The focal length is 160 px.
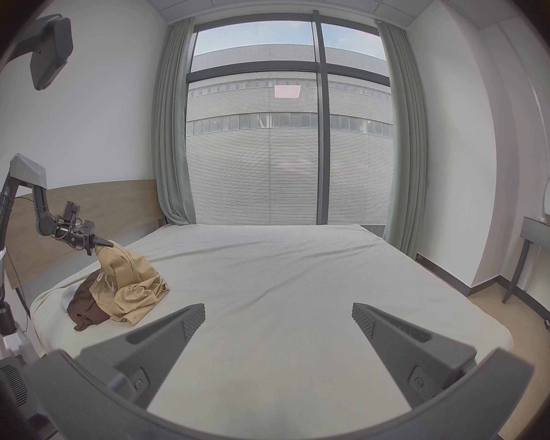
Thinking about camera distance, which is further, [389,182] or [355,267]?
[389,182]

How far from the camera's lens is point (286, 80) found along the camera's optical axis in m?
1.307

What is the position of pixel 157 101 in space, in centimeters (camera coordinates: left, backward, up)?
(116.9, -114.7, 118.6)

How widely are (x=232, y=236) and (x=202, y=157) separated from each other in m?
0.908

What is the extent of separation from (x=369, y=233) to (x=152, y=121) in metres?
2.290

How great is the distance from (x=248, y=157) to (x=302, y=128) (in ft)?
1.957

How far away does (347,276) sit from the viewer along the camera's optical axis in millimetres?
615

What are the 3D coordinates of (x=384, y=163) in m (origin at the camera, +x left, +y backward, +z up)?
(-1.085, -1.341, 0.572)

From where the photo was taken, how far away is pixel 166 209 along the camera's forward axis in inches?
53.80

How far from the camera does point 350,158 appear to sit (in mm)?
1363

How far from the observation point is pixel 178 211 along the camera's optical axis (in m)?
1.437

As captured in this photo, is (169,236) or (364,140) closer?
(169,236)

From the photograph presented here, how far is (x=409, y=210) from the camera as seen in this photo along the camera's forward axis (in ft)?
4.139

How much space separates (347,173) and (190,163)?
5.100 feet

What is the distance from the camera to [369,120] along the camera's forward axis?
1.274m

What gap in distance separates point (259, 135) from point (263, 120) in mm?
155

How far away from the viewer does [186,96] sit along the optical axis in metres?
1.284

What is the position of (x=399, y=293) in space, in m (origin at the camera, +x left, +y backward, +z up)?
(-0.468, -0.464, -0.273)

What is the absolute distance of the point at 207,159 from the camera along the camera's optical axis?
147.7cm

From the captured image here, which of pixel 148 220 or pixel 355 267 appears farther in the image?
pixel 148 220

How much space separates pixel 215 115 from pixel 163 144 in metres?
0.582
